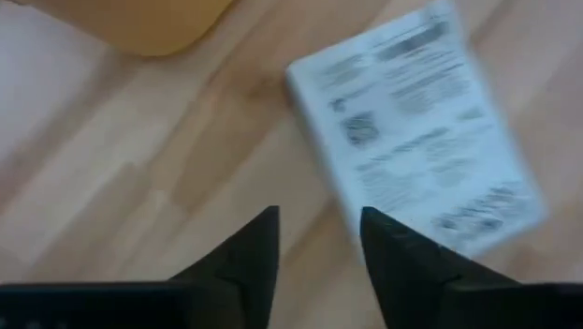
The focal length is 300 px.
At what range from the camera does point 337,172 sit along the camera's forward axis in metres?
0.139

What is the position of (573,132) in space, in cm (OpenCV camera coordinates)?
(15.3, -1.7, 16.2)

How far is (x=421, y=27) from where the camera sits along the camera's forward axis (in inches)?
5.71

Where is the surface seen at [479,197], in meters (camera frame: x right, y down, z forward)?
(0.090, 0.016, 0.144)

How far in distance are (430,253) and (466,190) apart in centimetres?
9.0

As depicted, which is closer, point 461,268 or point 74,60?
point 461,268

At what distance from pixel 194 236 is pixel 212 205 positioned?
0.017 meters

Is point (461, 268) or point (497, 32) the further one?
point (497, 32)

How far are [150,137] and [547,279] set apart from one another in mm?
217

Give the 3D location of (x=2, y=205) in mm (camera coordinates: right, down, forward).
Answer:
(-128, 18, 134)

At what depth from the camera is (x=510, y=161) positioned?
0.146m

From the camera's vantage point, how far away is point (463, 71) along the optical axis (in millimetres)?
146

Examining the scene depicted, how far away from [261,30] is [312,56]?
30 millimetres

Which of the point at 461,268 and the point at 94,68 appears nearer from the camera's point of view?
the point at 461,268

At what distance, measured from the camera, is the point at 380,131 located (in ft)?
0.461

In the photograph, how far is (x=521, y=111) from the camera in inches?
6.28

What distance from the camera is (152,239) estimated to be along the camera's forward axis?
0.139 meters

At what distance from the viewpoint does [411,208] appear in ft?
0.458

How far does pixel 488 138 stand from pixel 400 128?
4.4cm

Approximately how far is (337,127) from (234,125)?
0.049m

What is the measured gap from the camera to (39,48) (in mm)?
138
